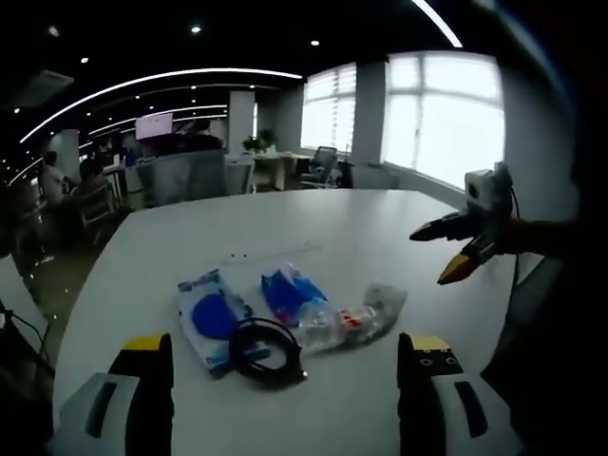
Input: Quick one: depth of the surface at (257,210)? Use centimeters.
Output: 76.5 cm.
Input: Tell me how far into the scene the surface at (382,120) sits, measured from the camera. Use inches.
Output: 85.6 in.
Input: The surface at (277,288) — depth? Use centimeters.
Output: 40.1 cm.
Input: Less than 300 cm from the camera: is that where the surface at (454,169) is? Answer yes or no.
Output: Yes.
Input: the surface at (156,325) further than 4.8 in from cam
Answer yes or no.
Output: Yes.
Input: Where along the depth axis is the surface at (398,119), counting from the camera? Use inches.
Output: 79.3 in.
